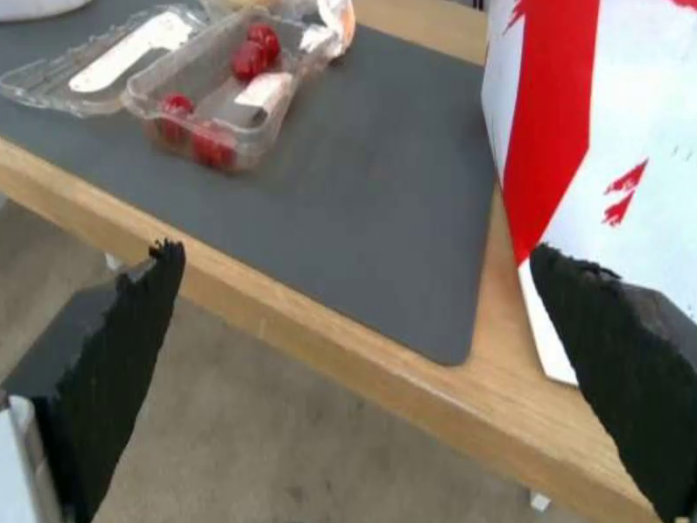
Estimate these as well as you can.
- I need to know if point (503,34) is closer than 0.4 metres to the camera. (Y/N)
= Y
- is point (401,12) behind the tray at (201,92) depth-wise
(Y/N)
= Y
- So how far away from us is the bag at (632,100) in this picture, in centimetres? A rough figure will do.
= 17
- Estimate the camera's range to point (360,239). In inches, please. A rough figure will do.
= 11
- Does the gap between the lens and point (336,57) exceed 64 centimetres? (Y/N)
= N
